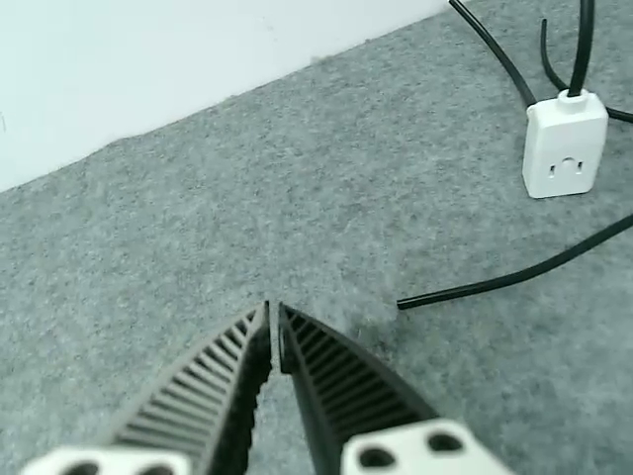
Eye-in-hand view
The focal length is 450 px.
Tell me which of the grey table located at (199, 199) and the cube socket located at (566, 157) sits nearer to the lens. The cube socket, by the look of it.
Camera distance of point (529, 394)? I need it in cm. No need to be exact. Looks like 18 cm.
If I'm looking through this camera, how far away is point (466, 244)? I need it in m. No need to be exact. 0.23 m from the camera.
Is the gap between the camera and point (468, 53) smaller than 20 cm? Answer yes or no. no
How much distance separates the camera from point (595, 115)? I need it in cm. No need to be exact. Roughly 20 cm from the viewpoint.
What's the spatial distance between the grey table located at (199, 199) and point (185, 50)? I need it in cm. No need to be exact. The distance is about 13 cm.
